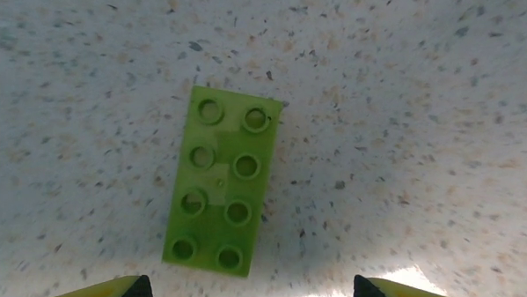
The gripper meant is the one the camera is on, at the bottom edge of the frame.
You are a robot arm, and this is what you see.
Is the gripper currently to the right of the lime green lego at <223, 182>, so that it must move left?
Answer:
yep
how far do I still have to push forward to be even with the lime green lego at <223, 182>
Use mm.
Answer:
36 mm
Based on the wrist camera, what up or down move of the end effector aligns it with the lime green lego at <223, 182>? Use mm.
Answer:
up: 14 mm
